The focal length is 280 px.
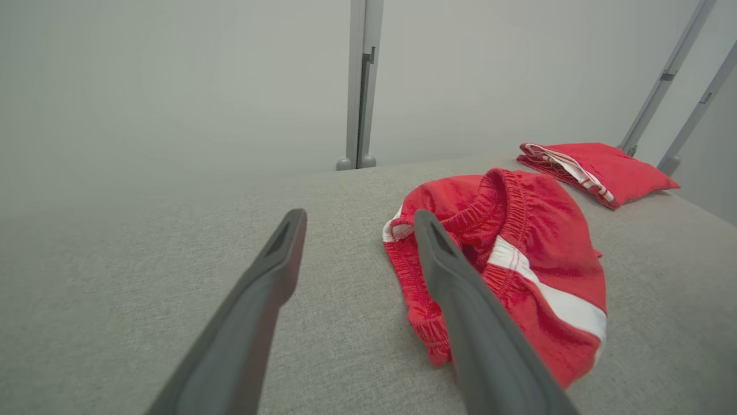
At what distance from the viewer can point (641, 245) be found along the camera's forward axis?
0.322 m

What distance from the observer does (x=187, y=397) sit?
0.050 meters

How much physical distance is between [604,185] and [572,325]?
30.6 cm

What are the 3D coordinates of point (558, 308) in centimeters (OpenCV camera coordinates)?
(12.8, 7.4, 18.5)

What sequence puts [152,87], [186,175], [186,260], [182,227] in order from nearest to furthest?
[186,260], [182,227], [152,87], [186,175]

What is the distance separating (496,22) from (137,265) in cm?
81.7

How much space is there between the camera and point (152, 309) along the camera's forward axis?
0.219 meters

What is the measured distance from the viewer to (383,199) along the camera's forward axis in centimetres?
36.5

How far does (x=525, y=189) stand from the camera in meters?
0.221

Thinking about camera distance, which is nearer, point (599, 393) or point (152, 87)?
point (599, 393)

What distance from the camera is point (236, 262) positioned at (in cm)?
26.3

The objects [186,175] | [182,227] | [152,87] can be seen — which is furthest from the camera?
[186,175]

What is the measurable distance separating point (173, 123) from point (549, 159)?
0.714 metres

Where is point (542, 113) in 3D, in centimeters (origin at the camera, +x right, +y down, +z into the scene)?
(54.2, -26.3, 86.5)

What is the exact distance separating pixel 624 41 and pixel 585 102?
0.192 metres

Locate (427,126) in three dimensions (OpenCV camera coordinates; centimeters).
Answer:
(16.4, -19.7, 76.9)

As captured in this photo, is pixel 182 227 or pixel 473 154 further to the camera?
pixel 473 154

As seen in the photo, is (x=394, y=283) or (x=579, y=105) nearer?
(x=394, y=283)

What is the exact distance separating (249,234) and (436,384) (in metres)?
0.221

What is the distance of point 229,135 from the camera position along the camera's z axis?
2.026 feet

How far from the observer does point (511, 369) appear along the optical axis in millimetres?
55

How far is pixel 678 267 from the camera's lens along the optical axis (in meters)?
0.296

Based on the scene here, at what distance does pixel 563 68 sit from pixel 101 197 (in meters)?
1.222
